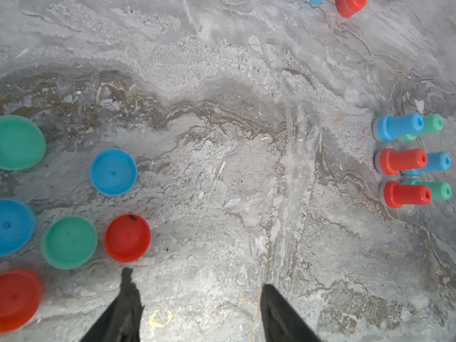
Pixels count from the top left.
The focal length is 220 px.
Operator: To get closer to the green cap seen at (69,242), which way should the gripper slide sideways in the camera's view, right or left?
Robot: Left
Operator: To keep the blue cap seen at (113,172) in the shot while discarding one half, left or right, which half goes?
Robot: Right
Operator: After spinning the image half a turn, is the green cap seen at (69,242) on the right-hand side?
Robot: Yes
Operator: Is there more horizontal room between the blue cap seen at (113,172) and the right edge of the photo than between it and the left edge?
Robot: Yes
